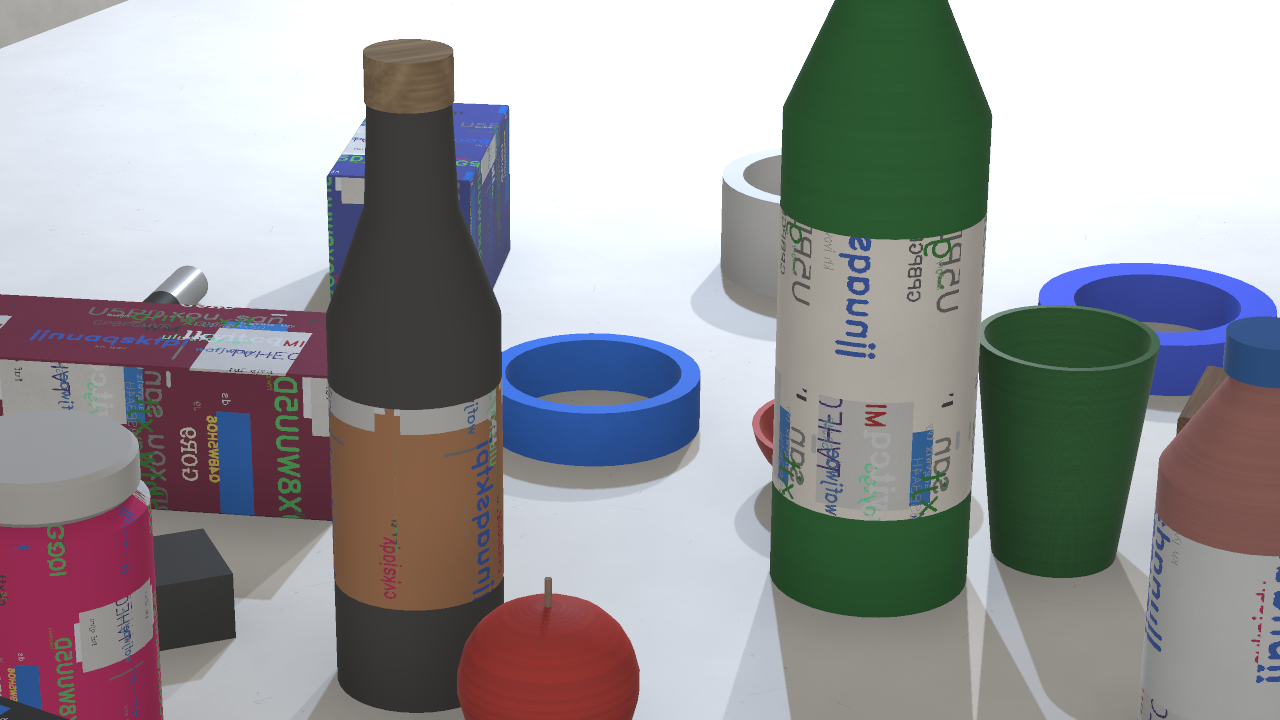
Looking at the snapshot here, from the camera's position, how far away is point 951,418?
3.533 ft

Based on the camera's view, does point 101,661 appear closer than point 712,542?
Yes

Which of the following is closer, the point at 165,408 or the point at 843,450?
the point at 843,450

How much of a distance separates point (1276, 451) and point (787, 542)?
23.2cm

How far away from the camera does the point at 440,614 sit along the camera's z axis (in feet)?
3.319

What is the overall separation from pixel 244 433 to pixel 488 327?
207mm

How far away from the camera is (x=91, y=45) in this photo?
5.963 ft

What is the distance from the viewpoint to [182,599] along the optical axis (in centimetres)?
106.2

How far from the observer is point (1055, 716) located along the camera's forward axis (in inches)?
40.40

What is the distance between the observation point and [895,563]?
3.571 feet

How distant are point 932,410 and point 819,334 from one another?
0.166 ft

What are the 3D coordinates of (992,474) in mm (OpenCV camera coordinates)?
(136, 44, 1129)

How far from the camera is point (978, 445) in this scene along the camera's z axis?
1.248 meters

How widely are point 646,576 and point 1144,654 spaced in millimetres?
222

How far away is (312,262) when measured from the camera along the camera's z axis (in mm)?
1453

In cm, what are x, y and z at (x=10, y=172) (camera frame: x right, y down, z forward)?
(-34.0, -10.1, 158.2)

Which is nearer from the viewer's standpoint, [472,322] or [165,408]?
[472,322]

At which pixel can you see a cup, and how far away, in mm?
(1061, 432), 1099 mm
